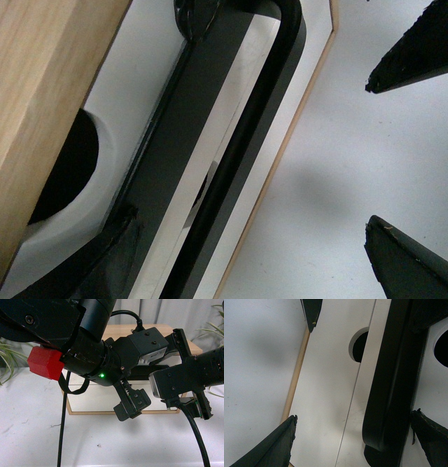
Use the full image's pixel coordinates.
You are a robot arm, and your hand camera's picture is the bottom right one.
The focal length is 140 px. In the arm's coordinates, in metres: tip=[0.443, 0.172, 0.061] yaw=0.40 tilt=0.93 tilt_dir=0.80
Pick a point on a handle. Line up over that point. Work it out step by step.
Handle: at (385, 415)
Going straight down, the gripper lands at: (347, 415)
Gap right in the picture: about 0.004 m
Gap up in the picture: about 0.007 m
Picture right, in the arm's axes = (cos(yaw), sin(yaw)) = (cos(0.40), sin(0.40)) = (0.921, 0.389)
Picture up, in the arm's axes = (-sin(yaw), cos(yaw)) = (-0.389, 0.921)
Move = gap right * picture right + gap up * picture up = 0.004 * (0.921, 0.389) + 0.007 * (-0.389, 0.921) = (0.001, 0.008) m
New position = tip + move = (0.443, 0.172) + (0.001, 0.008) = (0.444, 0.180) m
Distance to move = sqrt(0.001^2 + 0.008^2) = 0.008 m
Lined up before the move (within 0.02 m)? 0.008 < 0.02, so yes
